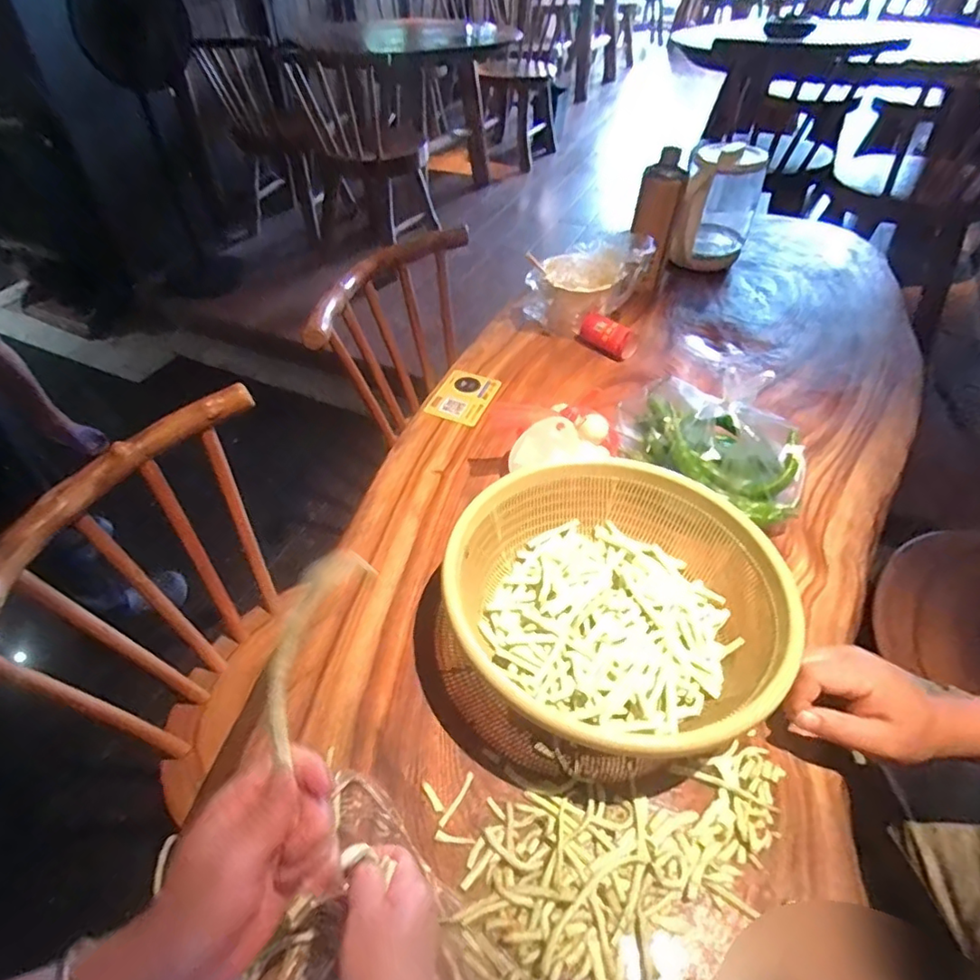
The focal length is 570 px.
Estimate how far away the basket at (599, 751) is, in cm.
58.7
